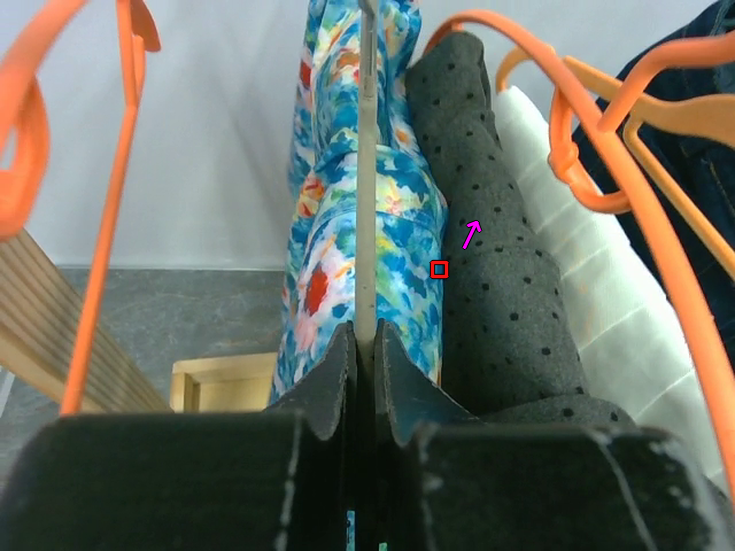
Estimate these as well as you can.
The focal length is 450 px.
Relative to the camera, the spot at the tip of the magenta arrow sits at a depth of twenty-four centimetres.
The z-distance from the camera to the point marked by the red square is twenty-two centimetres.
